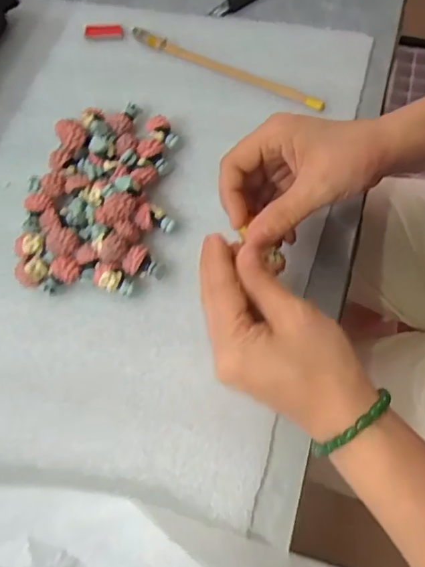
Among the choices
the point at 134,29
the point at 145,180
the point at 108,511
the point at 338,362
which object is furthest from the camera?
the point at 134,29

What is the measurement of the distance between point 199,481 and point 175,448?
26mm

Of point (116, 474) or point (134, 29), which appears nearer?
point (116, 474)

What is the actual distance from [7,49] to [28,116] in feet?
0.280

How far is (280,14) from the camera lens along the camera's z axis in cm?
41.5

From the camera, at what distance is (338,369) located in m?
0.238

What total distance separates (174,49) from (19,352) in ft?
0.887

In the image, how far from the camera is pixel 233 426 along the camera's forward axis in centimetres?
32.8

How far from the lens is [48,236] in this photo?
1.215 feet

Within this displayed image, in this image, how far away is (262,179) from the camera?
306 millimetres

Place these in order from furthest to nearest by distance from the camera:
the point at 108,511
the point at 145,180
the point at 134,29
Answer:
1. the point at 134,29
2. the point at 145,180
3. the point at 108,511

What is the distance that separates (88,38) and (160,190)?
17.5 cm

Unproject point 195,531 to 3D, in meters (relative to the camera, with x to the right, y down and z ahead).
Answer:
(-0.005, 0.140, 0.307)

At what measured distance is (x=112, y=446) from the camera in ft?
1.116

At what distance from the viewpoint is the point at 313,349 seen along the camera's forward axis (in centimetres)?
24.1

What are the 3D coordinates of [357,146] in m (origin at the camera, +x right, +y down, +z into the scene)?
(0.089, -0.084, 0.271)

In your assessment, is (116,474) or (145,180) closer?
(116,474)

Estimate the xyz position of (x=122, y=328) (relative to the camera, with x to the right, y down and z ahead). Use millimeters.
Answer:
(-57, 27, 365)

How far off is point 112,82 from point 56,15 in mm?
94

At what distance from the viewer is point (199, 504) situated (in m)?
0.318

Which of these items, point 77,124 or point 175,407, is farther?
point 77,124

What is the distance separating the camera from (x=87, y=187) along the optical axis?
384mm

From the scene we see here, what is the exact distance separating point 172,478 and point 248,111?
27.5 cm
